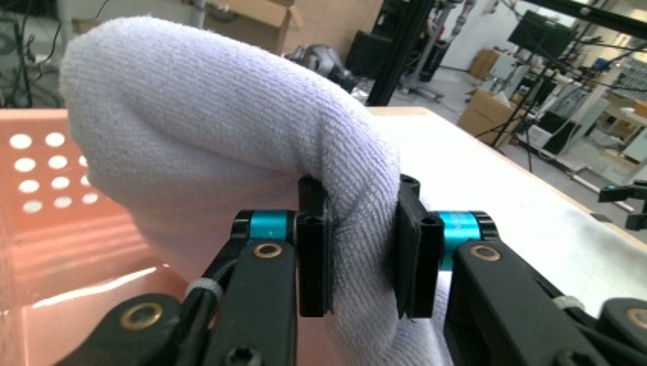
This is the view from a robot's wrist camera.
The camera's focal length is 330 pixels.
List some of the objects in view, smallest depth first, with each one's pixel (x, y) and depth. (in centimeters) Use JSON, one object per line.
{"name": "pink plastic basket", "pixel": [69, 253], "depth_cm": 21.6}
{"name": "cardboard box", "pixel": [484, 116], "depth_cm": 296.7}
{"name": "black monitor", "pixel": [534, 32], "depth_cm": 301.9}
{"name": "black monitor", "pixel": [368, 52], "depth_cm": 308.6}
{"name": "black monitor", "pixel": [562, 130], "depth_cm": 310.9}
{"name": "cardboard box", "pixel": [334, 25], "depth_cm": 314.0}
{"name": "cardboard box", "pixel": [624, 130], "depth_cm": 398.4}
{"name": "cardboard box", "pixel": [484, 61], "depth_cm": 459.7}

